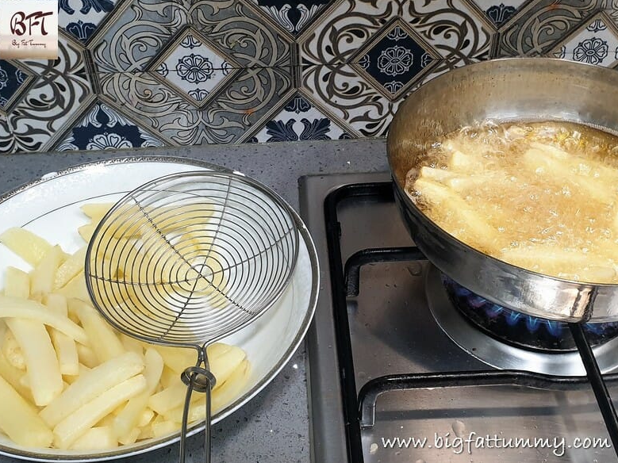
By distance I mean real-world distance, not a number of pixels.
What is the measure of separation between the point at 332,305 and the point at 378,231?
0.14 m

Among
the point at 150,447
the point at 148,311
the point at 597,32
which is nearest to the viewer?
the point at 150,447

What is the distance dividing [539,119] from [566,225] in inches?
7.7

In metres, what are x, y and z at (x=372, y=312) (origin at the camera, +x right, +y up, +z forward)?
(0.07, -0.09, 0.70)

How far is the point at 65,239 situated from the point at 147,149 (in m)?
0.21

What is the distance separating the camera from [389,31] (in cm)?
80

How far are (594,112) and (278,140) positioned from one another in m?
0.43

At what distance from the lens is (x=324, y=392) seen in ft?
2.02

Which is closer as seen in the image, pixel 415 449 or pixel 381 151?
pixel 415 449

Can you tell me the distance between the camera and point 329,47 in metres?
0.81

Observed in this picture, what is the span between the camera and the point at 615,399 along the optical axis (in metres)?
0.62

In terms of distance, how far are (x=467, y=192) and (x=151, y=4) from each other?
17.5 inches

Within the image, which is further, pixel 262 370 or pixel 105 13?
pixel 105 13

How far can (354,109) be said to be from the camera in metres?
0.88

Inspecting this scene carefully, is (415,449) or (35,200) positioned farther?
(35,200)

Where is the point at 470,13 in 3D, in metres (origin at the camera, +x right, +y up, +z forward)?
(0.21, 0.28, 0.78)

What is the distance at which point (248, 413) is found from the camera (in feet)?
2.03

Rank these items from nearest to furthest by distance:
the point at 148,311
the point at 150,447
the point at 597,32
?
the point at 150,447 < the point at 148,311 < the point at 597,32

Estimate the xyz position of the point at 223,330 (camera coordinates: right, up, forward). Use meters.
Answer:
(-0.09, -0.10, 0.63)

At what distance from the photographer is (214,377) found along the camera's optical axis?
56cm

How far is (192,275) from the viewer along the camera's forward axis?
0.72m

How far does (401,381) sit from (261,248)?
0.25 meters

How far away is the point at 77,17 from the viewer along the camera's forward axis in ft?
2.47
